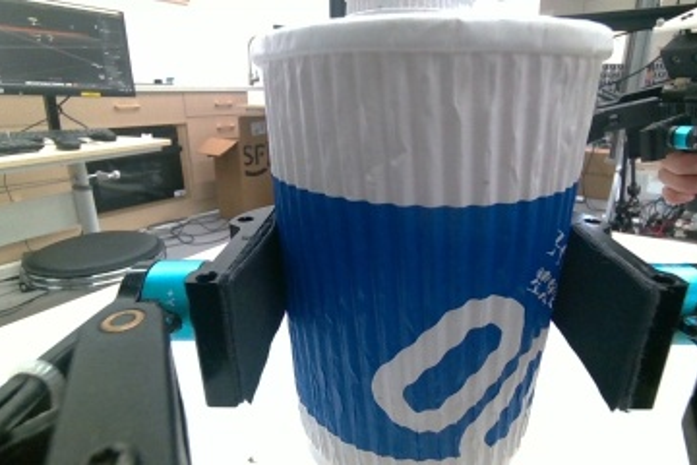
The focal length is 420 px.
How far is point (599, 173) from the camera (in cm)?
322.7
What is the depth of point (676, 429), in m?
0.24
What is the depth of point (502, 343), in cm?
7.6
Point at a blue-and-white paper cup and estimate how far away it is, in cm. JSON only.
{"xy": [430, 105], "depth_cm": 5.9}
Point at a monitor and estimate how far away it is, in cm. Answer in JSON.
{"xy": [55, 43], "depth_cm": 147.8}
